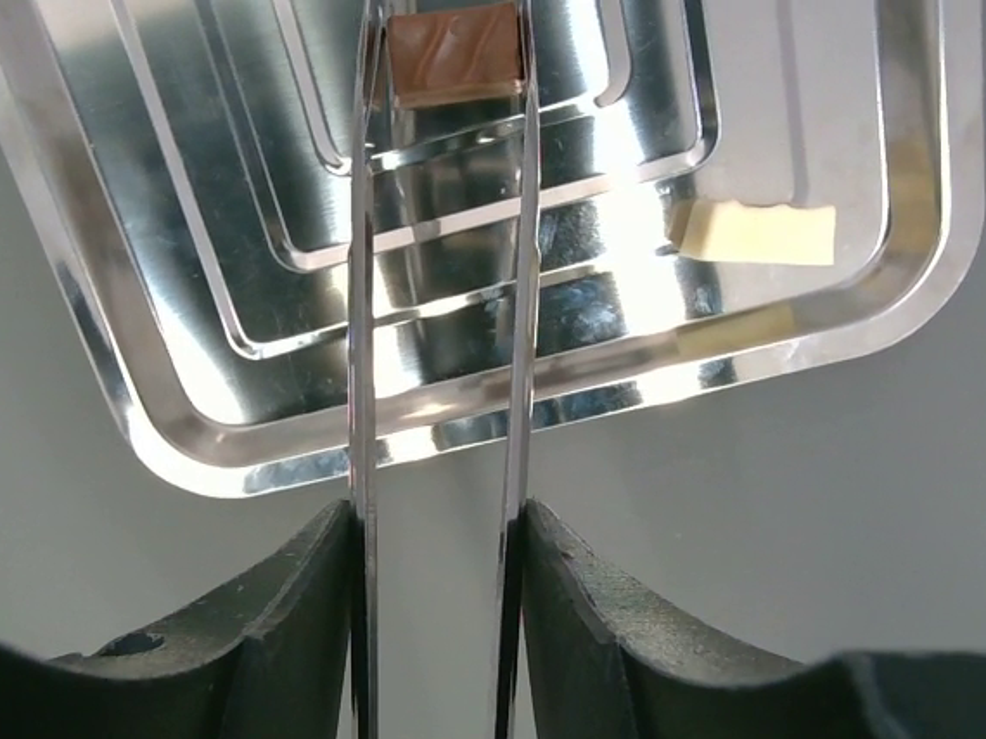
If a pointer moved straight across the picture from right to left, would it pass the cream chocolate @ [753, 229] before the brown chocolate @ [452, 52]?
yes
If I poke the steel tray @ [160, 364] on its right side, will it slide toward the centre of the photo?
no
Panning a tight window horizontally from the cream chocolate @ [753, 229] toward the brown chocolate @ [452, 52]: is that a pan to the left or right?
left
